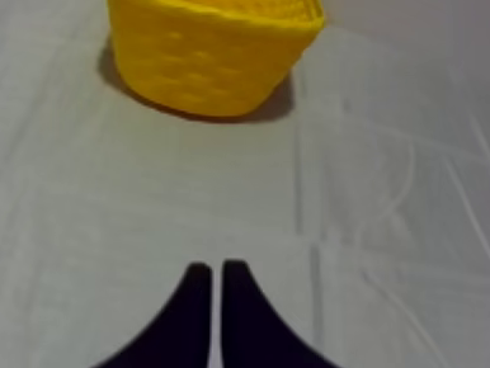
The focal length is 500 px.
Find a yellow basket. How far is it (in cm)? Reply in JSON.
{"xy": [217, 20], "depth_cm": 33.1}
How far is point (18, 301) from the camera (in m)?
0.26
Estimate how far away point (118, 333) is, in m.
0.26
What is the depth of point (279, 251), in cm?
33.5
